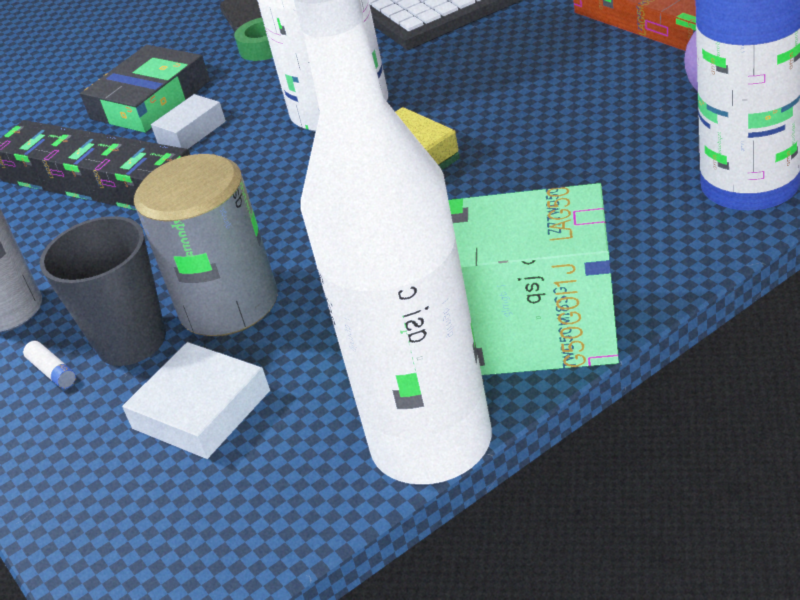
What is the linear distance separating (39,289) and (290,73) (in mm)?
269

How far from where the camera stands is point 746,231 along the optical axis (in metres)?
0.847

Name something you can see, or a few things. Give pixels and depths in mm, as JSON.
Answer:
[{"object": "bottle", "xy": [389, 263], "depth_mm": 617}, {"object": "battery", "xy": [49, 364], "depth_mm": 851}]

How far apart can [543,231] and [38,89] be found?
668mm

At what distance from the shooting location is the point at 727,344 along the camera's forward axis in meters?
1.683

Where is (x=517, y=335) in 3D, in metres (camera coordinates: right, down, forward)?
(0.073, 0.022, 0.760)

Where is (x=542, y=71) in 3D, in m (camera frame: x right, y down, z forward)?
(0.124, -0.198, 1.062)

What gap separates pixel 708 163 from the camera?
863mm

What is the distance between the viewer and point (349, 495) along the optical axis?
0.727 m

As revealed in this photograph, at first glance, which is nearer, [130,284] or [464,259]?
[464,259]

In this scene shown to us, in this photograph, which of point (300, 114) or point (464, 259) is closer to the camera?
point (464, 259)

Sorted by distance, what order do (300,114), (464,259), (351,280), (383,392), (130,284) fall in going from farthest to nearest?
(300,114), (130,284), (464,259), (383,392), (351,280)

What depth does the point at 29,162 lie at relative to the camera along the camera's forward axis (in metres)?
1.041

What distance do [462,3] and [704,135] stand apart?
1.221 feet

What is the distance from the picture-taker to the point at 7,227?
884 millimetres

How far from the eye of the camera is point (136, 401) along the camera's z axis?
792 millimetres

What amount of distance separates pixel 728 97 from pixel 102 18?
75.2 centimetres

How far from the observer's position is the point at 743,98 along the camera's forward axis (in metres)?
0.808
